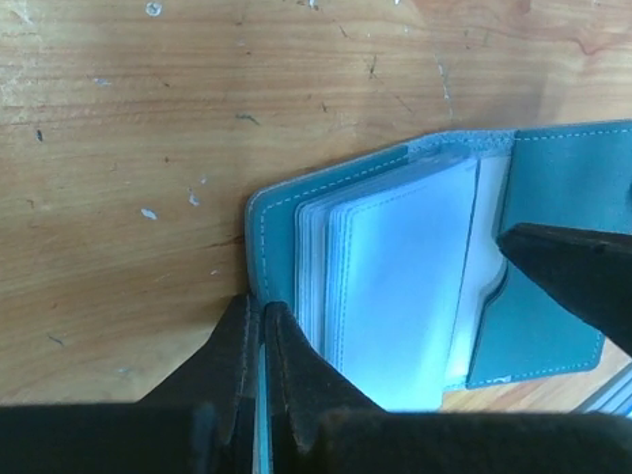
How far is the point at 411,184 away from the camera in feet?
0.51

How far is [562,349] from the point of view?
226 millimetres

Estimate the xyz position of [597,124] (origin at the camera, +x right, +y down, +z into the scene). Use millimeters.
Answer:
(91, -37, 199)

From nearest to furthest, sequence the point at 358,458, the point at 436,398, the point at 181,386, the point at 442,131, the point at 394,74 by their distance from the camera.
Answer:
the point at 358,458
the point at 181,386
the point at 394,74
the point at 442,131
the point at 436,398

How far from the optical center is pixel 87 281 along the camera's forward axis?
0.12 m

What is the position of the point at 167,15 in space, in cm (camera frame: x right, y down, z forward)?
(-2.8, -4.1, 10.7)

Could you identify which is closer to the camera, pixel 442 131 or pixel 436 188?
pixel 436 188

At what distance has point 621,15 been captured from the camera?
0.25 m

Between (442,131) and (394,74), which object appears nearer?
(394,74)

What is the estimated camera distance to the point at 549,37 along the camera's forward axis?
211 mm

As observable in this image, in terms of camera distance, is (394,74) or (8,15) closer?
(8,15)

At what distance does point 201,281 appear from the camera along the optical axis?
5.44 inches

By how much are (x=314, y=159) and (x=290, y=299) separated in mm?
36

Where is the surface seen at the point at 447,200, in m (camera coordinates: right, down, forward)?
(0.037, -0.011, 0.172)

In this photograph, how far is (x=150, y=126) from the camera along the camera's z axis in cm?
11.3

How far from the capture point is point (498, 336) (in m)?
0.22

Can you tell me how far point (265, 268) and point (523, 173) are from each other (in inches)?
3.94

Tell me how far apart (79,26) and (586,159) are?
165mm

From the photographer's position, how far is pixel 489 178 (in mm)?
188

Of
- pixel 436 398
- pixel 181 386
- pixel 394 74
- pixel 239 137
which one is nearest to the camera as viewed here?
pixel 181 386

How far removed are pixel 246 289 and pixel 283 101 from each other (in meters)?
0.05

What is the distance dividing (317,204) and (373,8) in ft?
0.16

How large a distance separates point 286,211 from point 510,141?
8.8cm
